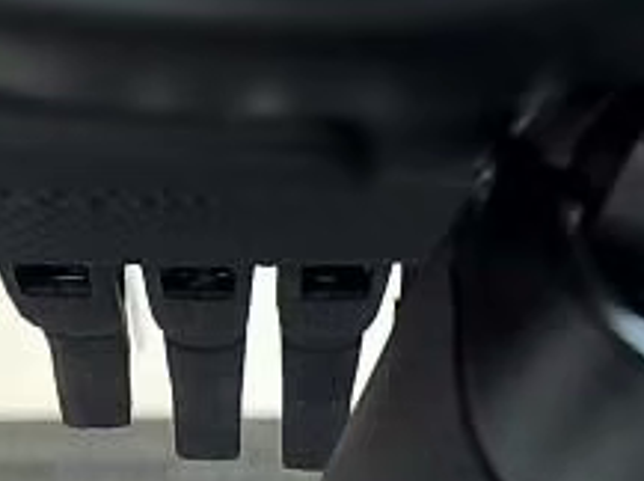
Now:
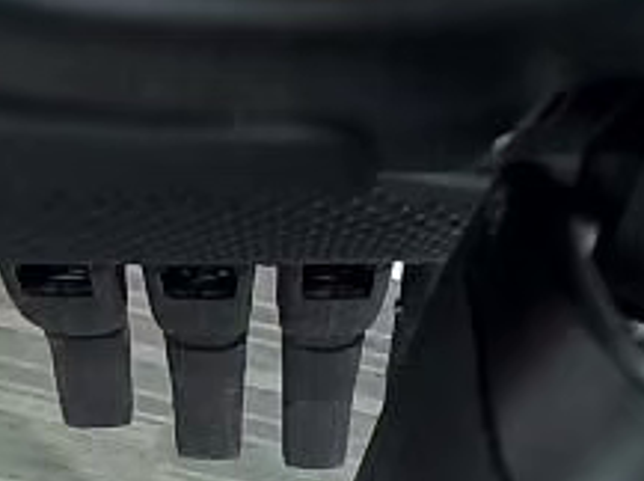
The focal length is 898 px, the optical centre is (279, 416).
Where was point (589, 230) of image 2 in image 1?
on the gripper
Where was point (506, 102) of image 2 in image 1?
on the gripper
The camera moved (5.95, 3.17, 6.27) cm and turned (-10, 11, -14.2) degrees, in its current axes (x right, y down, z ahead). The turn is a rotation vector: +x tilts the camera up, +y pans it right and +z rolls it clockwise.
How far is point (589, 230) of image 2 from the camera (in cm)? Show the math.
Same point in image 1: it moves with the camera, so can't triangulate
Estimated depth ~ 5.5 cm
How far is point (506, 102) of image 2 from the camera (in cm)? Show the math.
Same point in image 1: it moves with the camera, so can't triangulate
Estimated depth ~ 5.5 cm
